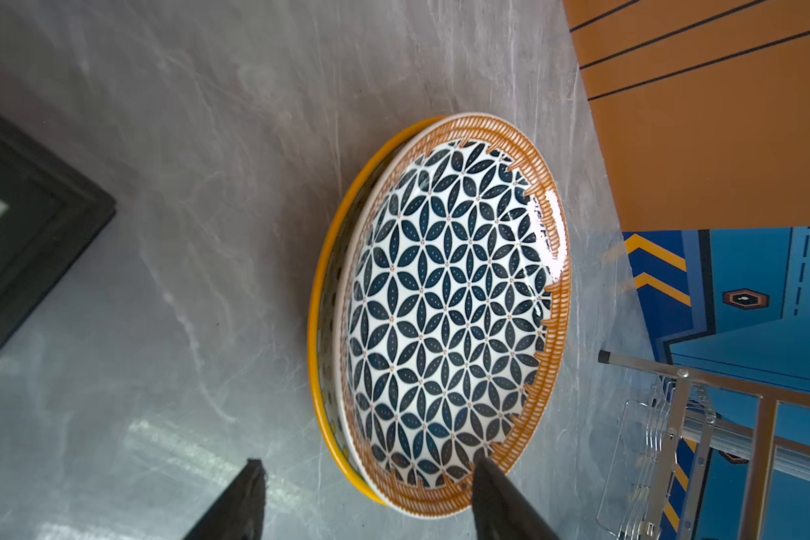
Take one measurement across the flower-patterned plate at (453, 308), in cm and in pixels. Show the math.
Real span ≈ 19.1 cm
Edges: (423, 516), (479, 114)
Apparent span = √((479 - 423)² + (516 - 114)²) = 406 px
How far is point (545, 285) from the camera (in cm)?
24.7
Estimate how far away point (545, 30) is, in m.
0.280
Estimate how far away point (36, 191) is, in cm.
8.0
